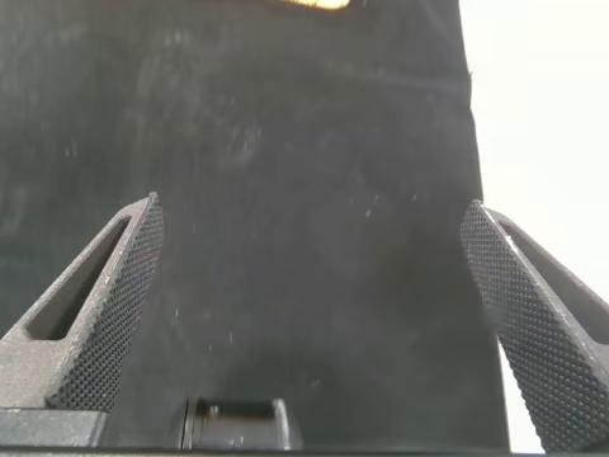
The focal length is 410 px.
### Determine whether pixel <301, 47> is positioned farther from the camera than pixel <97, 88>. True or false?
True

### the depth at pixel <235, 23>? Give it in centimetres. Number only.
45.1

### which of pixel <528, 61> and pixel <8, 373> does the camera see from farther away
pixel <528, 61>

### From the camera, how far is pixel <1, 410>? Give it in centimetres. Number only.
6.6

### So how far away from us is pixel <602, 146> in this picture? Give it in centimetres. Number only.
40.0

